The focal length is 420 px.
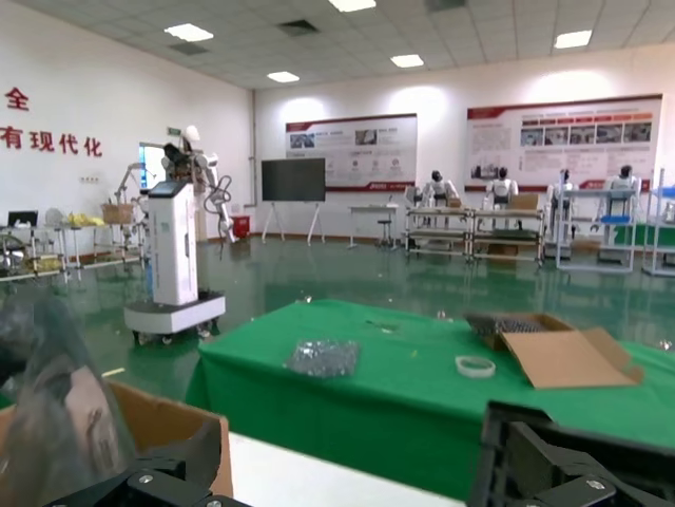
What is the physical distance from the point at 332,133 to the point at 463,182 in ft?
8.12

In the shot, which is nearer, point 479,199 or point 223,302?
point 223,302

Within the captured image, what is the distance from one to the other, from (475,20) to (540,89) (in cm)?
178.0

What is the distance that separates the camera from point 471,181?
21.951 ft

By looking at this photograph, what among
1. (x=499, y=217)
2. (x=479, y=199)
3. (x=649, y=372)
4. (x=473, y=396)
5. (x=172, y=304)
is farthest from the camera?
(x=479, y=199)

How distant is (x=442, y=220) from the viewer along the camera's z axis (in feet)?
21.45

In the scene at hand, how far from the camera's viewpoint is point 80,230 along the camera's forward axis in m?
5.19

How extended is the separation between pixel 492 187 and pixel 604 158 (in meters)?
1.66

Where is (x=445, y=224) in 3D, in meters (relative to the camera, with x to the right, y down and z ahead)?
(1.638, -0.492, 6.402)

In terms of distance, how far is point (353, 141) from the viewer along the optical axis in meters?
7.33

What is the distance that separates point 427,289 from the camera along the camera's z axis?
4426 mm

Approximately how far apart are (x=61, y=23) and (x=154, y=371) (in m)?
5.00

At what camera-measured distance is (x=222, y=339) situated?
1.18m

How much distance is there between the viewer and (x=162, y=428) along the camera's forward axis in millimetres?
489

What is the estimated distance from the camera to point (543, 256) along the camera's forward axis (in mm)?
5906

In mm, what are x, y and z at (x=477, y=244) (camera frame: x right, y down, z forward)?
(2036, -174, 6117)

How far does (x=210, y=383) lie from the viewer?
1.09 metres

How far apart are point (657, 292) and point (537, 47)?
12.368ft

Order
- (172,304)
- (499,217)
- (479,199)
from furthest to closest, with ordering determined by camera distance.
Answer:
(479,199) > (499,217) > (172,304)

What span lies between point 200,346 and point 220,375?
0.10 meters

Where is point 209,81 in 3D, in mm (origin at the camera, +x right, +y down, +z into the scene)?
(-2258, -3019, 7119)

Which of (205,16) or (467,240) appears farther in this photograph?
(467,240)

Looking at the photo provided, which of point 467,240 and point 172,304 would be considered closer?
point 172,304
